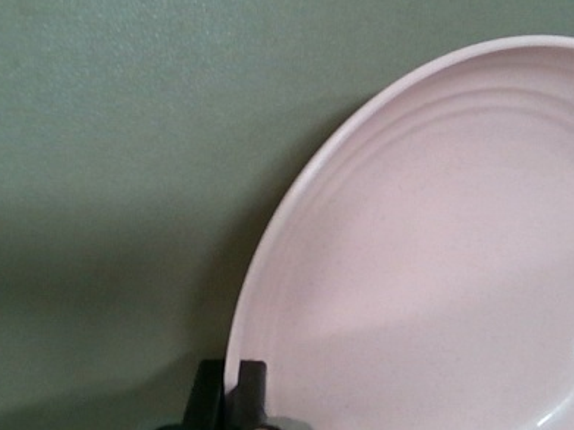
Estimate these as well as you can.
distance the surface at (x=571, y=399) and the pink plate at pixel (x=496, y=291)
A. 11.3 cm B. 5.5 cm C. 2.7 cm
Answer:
B
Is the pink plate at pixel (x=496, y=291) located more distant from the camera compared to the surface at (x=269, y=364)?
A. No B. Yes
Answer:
B
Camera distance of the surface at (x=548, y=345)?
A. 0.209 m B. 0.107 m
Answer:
A
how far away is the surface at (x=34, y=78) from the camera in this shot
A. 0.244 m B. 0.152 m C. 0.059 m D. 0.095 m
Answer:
B
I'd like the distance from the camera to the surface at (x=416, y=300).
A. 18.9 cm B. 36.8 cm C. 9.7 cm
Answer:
A
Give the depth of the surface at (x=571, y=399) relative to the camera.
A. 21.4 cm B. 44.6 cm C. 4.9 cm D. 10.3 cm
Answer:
A
